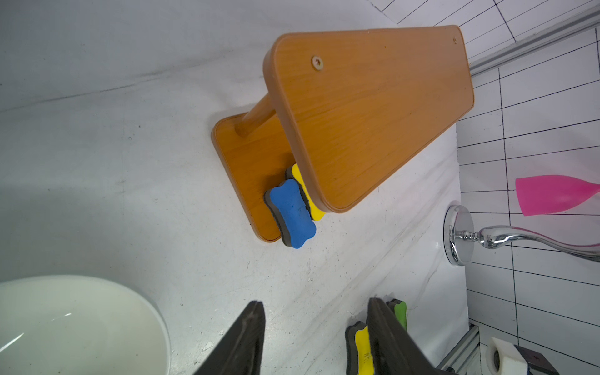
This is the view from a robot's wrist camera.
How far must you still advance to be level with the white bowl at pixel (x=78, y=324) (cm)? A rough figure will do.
Only counting the approach direction, the white bowl at pixel (x=78, y=324) is forward of the fingertip plane by 3 centimetres.
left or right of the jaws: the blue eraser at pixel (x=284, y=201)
The side of the gripper that the blue eraser at pixel (x=284, y=201) is on is the left.
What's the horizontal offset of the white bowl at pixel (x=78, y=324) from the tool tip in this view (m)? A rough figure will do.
The left/right displacement of the white bowl at pixel (x=78, y=324) relative to the tool tip is 0.17 metres left.
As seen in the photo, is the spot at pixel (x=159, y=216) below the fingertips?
No.
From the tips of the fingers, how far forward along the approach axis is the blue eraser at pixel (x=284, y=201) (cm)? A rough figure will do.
In the pointing direction, the distance still to close between the jaws and the blue eraser at pixel (x=284, y=201) is 14 centimetres.
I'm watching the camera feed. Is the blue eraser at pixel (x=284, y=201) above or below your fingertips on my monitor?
In the picture, the blue eraser at pixel (x=284, y=201) is above the fingertips.
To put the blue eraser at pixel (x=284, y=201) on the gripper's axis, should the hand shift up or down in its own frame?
In the end effector's frame, pointing straight at the blue eraser at pixel (x=284, y=201) requires the gripper to move down.
